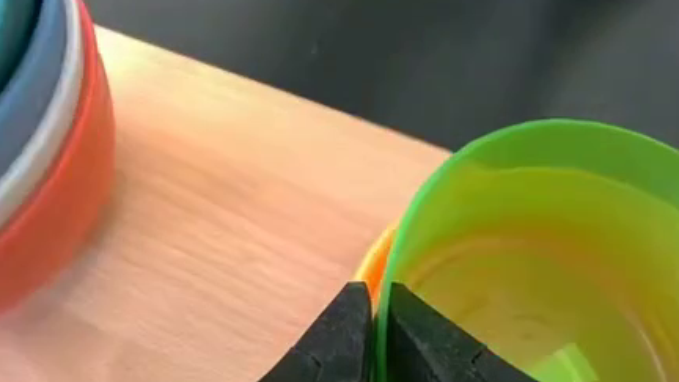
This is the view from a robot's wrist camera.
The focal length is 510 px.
The shelf seen at 230,227 lies at a distance from the surface at 85,283 of about 2.4 in.
The yellow-green bowl seen at 607,290 lies at a distance from the surface at 3,84 of about 6.7 in.
The surface at 101,96 lies at a distance from the surface at 297,194 of about 3.4 in.
The surface at 543,184 lies at a distance from the surface at 659,222 of about 1.3 in.
The surface at 604,197 appears at a camera distance of 5.8 in.
